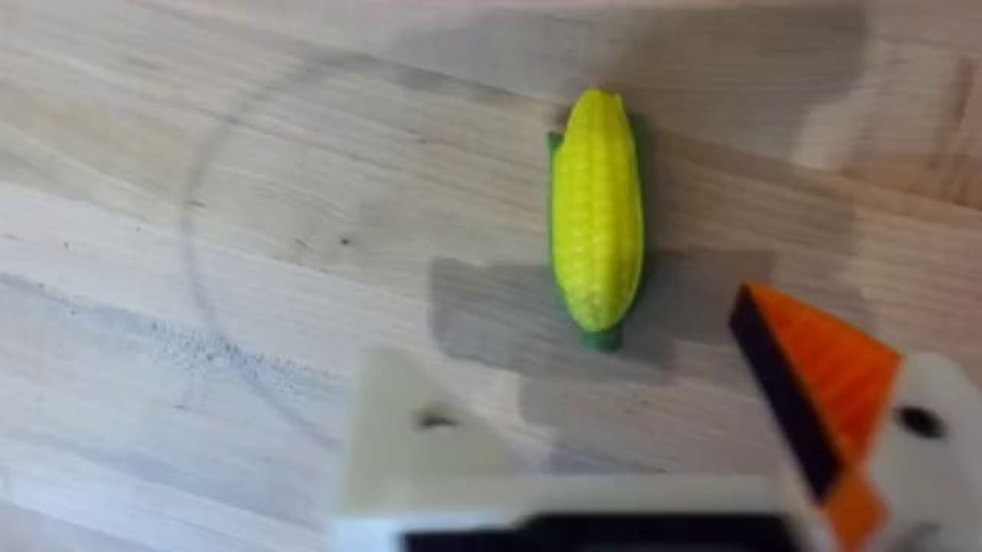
**Question:** What's the depth to the yellow vegetable? Report lengths in millimeters. No need to be exact. Answer in JSON.
**Answer:** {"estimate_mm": 190}

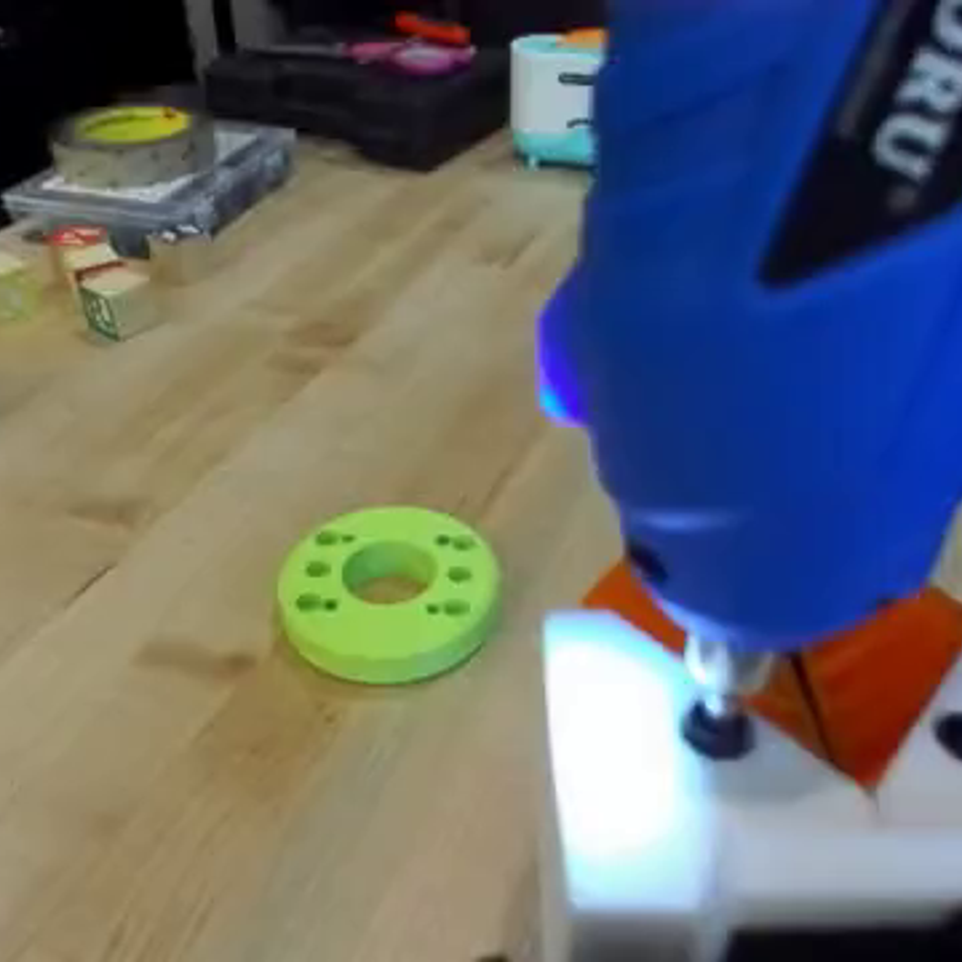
**Question:** What's the depth to the round green disc? Report lengths in millimeters. No need to be exact. Answer in JSON.
**Answer:** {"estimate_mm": 362}

